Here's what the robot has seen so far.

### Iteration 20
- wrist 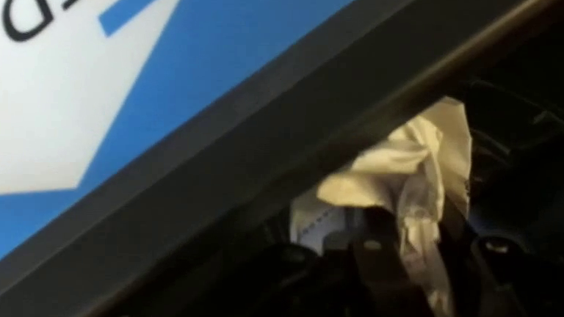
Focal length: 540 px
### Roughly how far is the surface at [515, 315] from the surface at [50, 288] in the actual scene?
Best guess: 0.101 metres.

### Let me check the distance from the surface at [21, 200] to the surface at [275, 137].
They're about 0.066 metres apart.

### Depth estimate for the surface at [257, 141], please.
It's 0.114 metres away.


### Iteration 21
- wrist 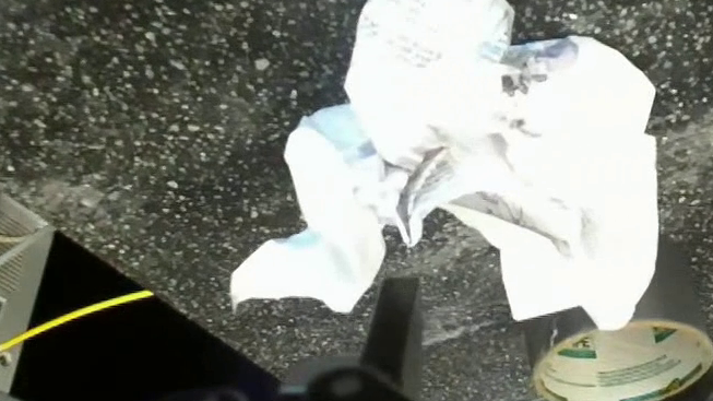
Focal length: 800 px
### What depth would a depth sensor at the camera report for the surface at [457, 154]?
I'd estimate 0.250 metres.

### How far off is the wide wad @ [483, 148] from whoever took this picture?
The wide wad @ [483, 148] sits about 0.252 metres away.

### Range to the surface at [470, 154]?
Looks like 0.251 metres.


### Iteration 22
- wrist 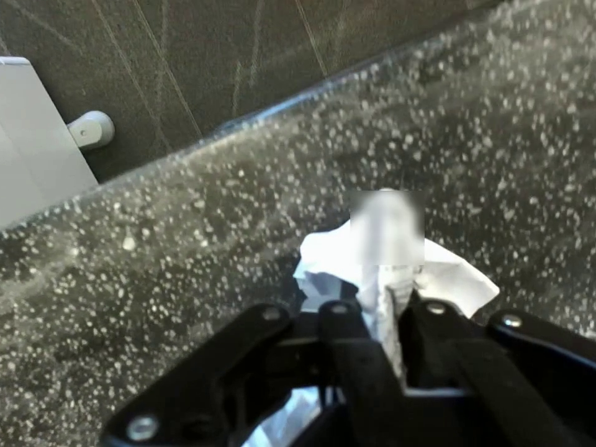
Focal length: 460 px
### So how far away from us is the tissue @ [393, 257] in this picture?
0.143 metres from the camera.

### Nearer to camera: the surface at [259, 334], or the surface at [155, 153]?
The surface at [259, 334].

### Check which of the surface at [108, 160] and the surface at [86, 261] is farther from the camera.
I'd go with the surface at [108, 160].

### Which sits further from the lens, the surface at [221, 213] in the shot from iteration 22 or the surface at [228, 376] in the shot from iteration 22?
The surface at [221, 213] in the shot from iteration 22 sits farther back.


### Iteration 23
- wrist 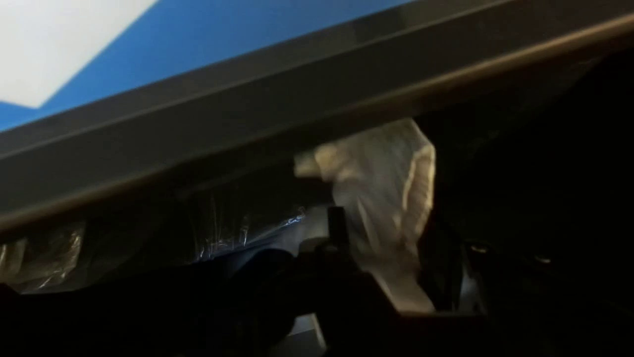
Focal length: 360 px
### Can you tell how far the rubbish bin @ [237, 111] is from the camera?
That's 0.091 metres.

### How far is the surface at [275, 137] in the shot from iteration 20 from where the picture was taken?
Its depth is about 0.113 metres.

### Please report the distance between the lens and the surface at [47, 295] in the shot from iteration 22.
Estimated at 0.187 metres.

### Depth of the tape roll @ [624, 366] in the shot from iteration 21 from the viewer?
0.344 metres, roughly.

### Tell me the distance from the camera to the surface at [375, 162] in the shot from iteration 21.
Looks like 0.252 metres.

